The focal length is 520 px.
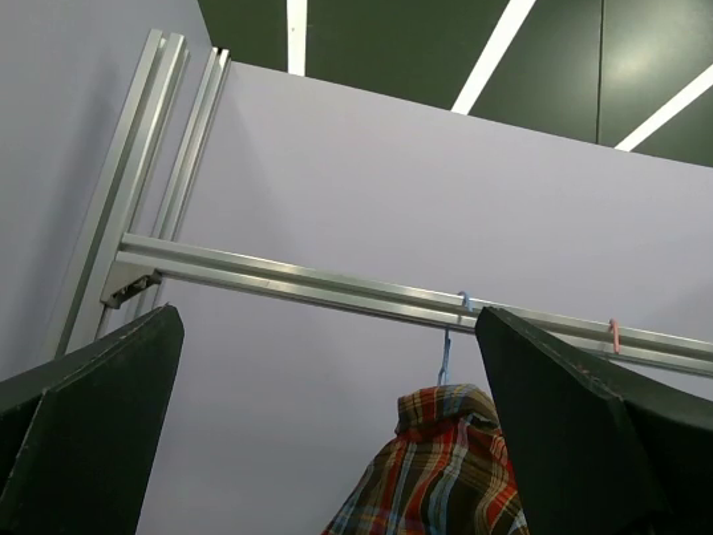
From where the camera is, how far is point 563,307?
83.9cm

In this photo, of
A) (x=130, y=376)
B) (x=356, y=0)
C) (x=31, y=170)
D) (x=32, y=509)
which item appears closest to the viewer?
(x=32, y=509)

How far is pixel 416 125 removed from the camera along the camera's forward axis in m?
0.903

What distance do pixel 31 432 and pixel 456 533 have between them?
13.82 inches

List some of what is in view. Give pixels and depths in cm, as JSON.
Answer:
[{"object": "plaid shirt", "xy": [437, 499], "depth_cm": 38.6}]

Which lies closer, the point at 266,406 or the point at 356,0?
the point at 266,406

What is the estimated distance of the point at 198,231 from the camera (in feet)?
2.694

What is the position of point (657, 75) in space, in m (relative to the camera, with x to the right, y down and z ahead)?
(0.725, -0.464, 1.250)

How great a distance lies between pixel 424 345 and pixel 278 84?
20.27 inches

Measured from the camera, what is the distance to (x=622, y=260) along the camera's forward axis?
0.869 metres

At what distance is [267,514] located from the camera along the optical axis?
0.722 metres

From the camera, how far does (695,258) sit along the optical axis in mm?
881

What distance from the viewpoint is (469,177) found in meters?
0.885

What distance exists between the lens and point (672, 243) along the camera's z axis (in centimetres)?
88.5

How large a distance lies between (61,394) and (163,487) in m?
0.731

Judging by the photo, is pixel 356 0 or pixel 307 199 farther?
pixel 356 0

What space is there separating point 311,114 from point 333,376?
0.445 metres

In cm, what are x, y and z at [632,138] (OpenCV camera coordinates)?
(70.6, -33.0, 133.2)
